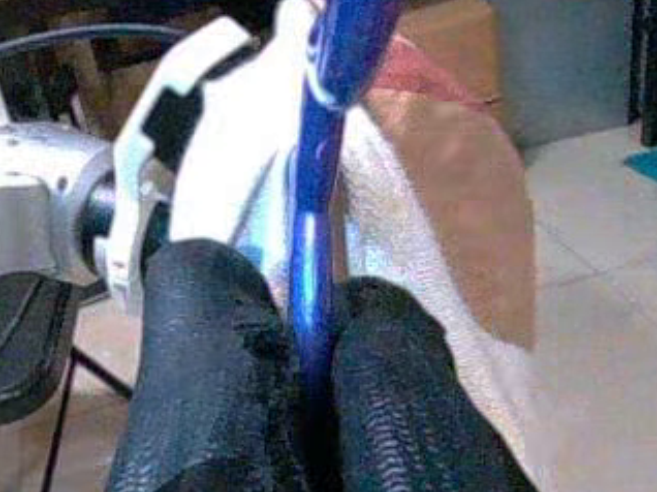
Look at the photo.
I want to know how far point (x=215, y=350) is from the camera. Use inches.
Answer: Approx. 2.9 in
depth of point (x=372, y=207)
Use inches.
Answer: Approx. 4.5 in
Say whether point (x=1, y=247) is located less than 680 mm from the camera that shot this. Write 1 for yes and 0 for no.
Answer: 1
